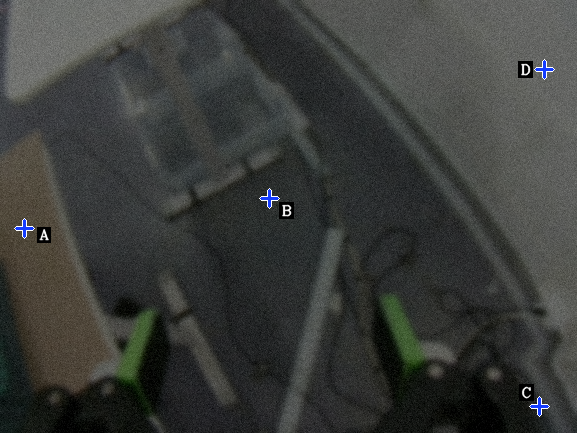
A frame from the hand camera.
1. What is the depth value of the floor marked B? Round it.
134 cm
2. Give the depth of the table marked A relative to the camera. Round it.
40 cm
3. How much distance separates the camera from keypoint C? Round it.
100 cm
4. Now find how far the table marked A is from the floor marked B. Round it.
99 cm
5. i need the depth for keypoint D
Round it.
68 cm
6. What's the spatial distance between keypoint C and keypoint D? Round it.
114 cm
